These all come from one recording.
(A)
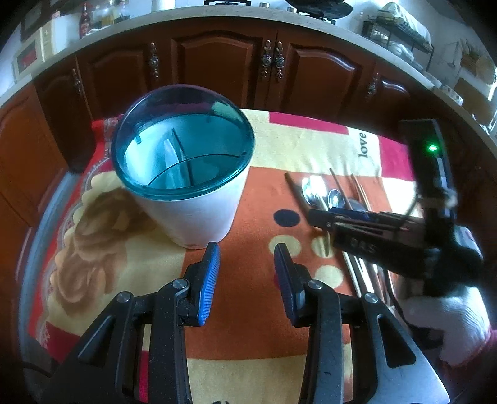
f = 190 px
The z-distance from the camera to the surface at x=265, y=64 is 53.1 cm.
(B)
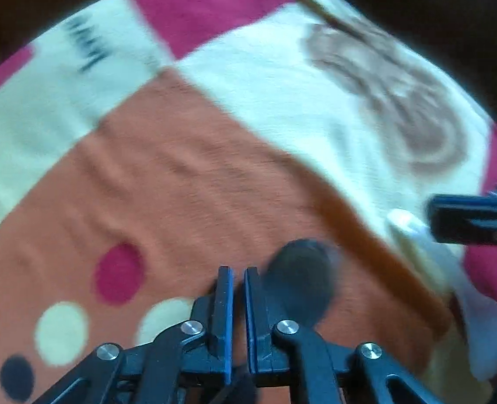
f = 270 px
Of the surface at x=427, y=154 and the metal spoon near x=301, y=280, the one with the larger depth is the surface at x=427, y=154.
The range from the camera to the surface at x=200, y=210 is 14.4 cm.
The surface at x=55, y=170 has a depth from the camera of 14.5 cm.
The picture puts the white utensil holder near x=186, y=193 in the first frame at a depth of 11.8 cm.
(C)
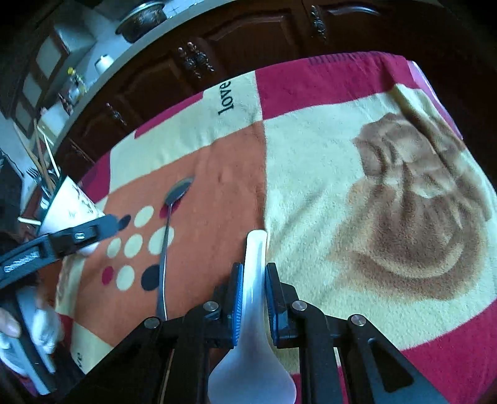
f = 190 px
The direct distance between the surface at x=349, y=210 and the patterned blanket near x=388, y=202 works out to 3.3 cm.
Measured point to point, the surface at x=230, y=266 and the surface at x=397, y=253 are 12.1 cm apart.
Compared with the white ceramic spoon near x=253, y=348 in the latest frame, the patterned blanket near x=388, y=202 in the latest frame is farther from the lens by 2.3 cm.
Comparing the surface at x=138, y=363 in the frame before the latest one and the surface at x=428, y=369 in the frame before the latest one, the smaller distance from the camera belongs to the surface at x=138, y=363 in the frame before the latest one.
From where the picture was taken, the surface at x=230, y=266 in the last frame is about 14.2 cm away.
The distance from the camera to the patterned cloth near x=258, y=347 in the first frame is 15.2 cm.
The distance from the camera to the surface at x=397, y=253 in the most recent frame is 9.7 cm.
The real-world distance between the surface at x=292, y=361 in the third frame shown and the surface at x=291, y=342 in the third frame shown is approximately 4.6 cm.
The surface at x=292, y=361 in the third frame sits 9.1 cm from the camera.
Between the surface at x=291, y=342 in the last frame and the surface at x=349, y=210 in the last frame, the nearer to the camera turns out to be the surface at x=291, y=342 in the last frame.
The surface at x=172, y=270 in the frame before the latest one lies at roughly 12.9 cm from the camera.
